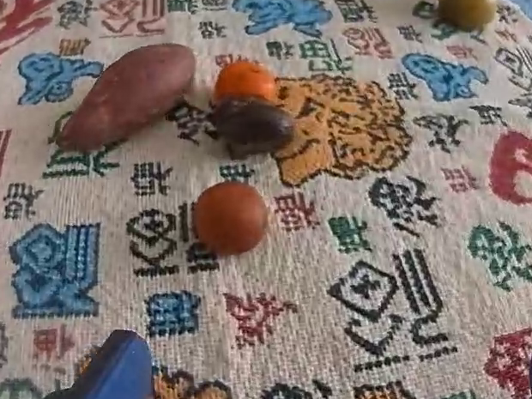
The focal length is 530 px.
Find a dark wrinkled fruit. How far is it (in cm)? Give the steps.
Pixel: (255, 126)
Edges: (214, 126), (294, 126)
Span in pixels = 294 − 214 = 80 px
Actual span ≈ 4.0 cm
Distance from the camera = focal length × actual span / span in pixels = 530 × 4.0 / 80 = 26.5 cm
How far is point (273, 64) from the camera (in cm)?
33.1
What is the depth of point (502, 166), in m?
0.300
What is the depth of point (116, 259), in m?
0.218
